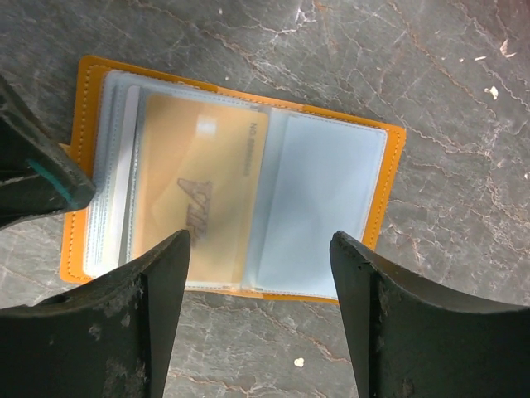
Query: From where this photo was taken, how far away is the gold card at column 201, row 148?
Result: ~15.3cm.
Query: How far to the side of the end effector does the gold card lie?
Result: Left by 2.7cm.
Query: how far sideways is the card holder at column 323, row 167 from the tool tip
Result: Right by 3.4cm.
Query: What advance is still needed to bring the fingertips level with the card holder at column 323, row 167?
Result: ~4.0cm.
